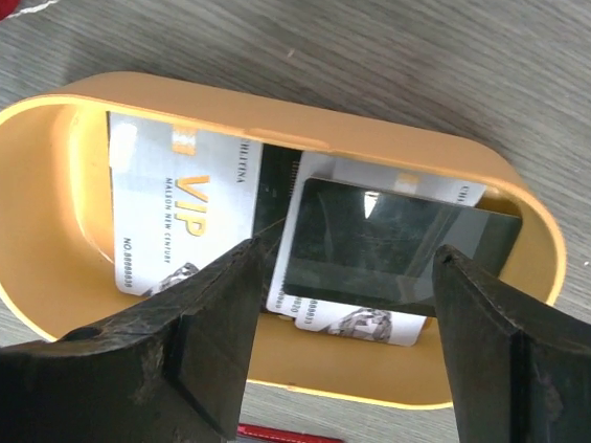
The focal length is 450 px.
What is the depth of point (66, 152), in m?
0.17
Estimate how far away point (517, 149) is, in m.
0.17
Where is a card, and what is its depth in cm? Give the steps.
Position in the image: (384, 327)
Edge pixels: (299, 313), (419, 332)
Apparent span = √((419 - 299)² + (332 - 313)²) = 121 px
Real span ≈ 5.2 cm
Distance = focal length · real span / apparent span = 450 · 5.2 / 121 = 19.3 cm
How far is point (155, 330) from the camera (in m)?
0.08
